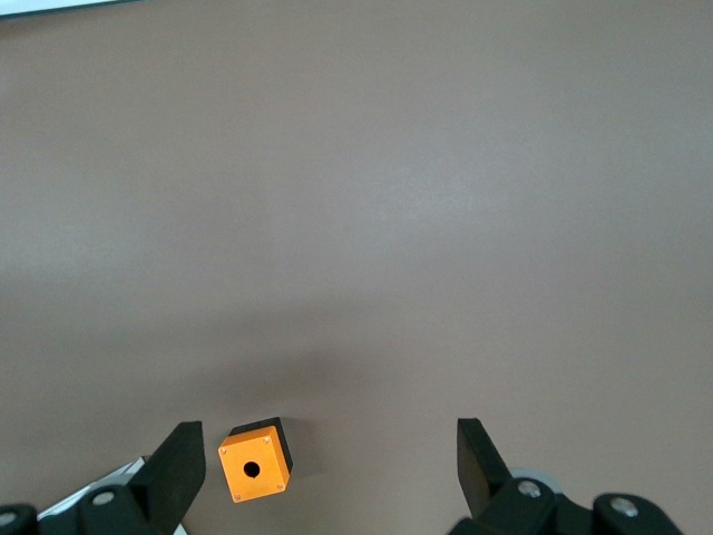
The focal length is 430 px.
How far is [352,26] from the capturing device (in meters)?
0.578

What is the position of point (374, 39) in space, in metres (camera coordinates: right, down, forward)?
(0.021, -0.310, 0.579)

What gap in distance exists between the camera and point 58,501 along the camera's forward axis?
25.04 inches

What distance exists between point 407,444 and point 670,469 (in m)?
0.377

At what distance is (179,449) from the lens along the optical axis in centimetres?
13.0

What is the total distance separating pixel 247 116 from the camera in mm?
590

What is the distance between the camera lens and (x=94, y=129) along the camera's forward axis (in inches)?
23.49

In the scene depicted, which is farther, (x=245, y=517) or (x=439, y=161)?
(x=245, y=517)

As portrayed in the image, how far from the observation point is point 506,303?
23.64 inches

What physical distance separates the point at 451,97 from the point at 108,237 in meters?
0.517

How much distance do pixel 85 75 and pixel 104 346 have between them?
381mm

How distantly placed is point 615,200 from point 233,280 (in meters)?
0.540

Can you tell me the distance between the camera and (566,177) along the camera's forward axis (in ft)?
1.922

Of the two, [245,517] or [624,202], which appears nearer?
[624,202]

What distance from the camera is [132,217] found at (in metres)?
0.604

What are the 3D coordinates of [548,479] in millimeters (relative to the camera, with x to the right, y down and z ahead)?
(272, 303, 614)

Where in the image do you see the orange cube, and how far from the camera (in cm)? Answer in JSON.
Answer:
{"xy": [256, 460], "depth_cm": 56.1}
